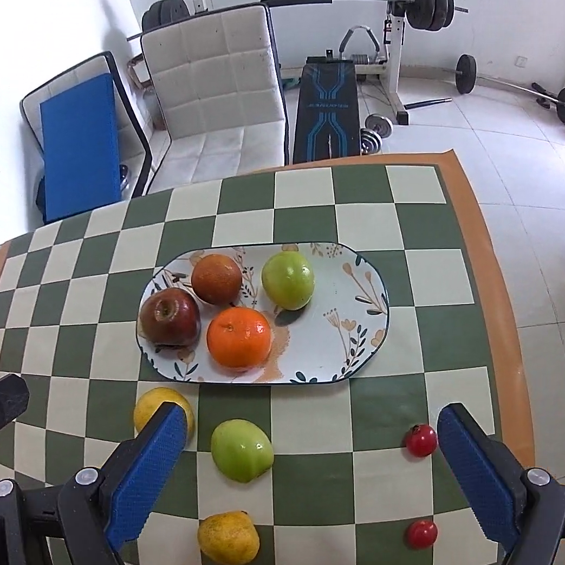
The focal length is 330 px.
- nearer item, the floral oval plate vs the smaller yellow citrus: the smaller yellow citrus
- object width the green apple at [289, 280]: 5.0 cm
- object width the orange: 6.2 cm
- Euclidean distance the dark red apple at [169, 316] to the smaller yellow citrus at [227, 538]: 21.0 cm
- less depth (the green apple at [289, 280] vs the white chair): the green apple
